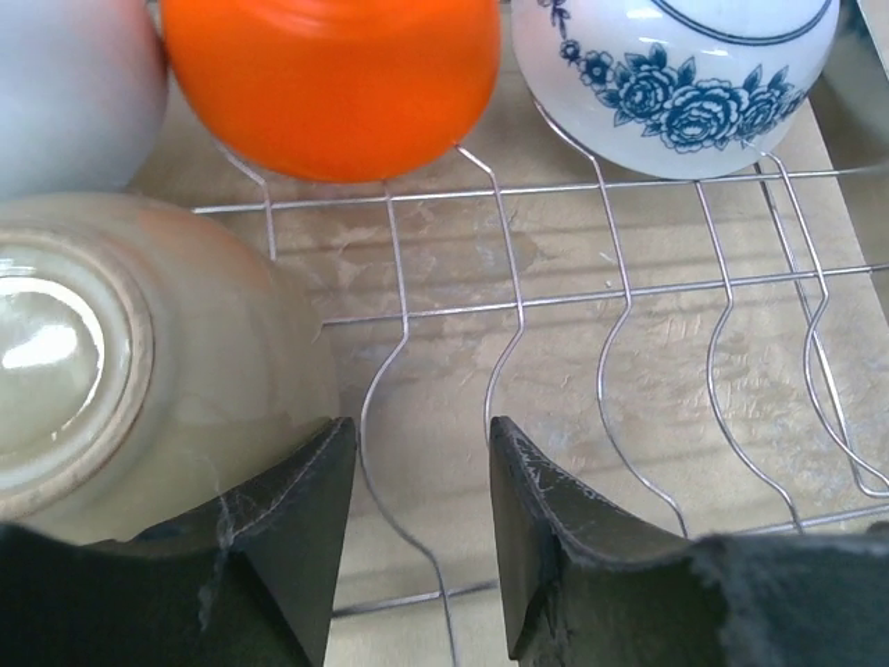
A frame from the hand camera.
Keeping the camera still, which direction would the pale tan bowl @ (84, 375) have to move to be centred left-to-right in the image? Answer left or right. Right.
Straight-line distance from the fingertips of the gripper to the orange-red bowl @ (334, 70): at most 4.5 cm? No.
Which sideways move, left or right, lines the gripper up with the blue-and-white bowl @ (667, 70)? Right.
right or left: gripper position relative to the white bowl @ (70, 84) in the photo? Right.
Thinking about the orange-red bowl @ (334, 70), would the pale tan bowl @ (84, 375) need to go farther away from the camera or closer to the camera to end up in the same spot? Farther.
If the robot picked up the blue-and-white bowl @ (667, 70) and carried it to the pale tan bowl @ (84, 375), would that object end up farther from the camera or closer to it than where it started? Closer.
